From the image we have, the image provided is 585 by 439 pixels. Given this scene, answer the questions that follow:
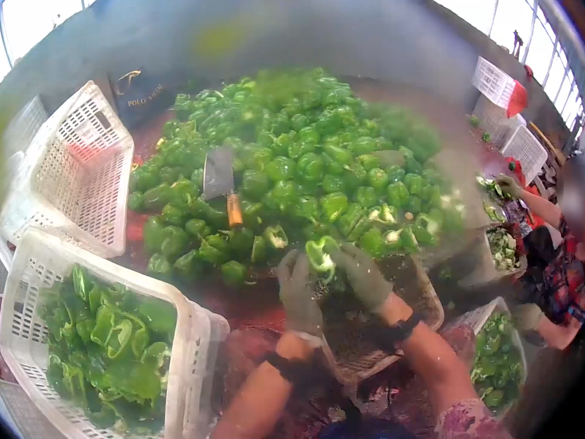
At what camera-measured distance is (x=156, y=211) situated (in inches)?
23.66

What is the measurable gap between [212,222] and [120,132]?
56.3 cm

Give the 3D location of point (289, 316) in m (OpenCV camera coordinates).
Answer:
(-0.003, 0.145, 0.312)

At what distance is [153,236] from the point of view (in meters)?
0.489

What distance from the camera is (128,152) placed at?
674mm

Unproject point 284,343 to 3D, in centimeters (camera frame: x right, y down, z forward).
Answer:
(-0.9, 17.4, 28.3)

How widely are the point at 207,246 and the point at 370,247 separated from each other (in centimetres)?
39.1

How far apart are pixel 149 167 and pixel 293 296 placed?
0.579 metres

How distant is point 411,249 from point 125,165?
3.243 feet

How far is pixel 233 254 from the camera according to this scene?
1.711ft

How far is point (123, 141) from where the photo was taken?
0.656 metres

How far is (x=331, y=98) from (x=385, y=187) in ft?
1.355

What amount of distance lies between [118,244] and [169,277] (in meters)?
0.206

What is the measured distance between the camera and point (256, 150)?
612 mm

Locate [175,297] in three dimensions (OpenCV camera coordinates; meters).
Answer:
(-0.136, 0.095, 0.229)

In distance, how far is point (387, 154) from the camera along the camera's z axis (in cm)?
69.8

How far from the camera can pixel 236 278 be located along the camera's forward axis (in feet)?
1.652

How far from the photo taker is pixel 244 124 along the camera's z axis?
0.749 m
